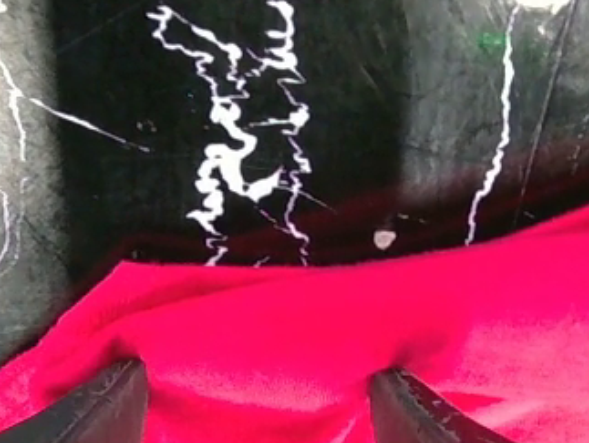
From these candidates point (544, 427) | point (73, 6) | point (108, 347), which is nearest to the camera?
point (73, 6)

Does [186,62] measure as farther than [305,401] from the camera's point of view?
No

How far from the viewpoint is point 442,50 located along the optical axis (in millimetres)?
132

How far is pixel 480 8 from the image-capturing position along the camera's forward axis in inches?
5.10

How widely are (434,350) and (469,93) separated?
0.050 metres

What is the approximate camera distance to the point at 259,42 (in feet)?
0.412

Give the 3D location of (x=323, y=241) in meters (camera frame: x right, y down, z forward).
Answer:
(0.006, 0.004, 0.145)

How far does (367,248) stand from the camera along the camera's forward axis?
0.485 ft

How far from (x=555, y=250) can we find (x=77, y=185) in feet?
0.302

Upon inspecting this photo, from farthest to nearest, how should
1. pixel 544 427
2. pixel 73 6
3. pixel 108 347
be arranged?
pixel 544 427 > pixel 108 347 > pixel 73 6

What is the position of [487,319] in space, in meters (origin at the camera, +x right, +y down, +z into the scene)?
(0.037, 0.019, 0.138)

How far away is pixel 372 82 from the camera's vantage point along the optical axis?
0.434ft

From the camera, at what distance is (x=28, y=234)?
0.133 meters

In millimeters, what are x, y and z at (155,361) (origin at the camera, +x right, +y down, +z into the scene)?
(-28, 28, 140)

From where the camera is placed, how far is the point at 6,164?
127mm

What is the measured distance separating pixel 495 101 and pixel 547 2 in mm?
19

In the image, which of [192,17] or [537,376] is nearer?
[192,17]

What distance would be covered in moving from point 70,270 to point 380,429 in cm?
7.0

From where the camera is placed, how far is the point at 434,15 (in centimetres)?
12.9

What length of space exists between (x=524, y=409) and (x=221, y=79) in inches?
3.87

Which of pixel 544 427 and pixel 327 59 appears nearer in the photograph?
pixel 327 59

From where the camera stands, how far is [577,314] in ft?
0.458

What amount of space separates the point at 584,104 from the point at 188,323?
88mm
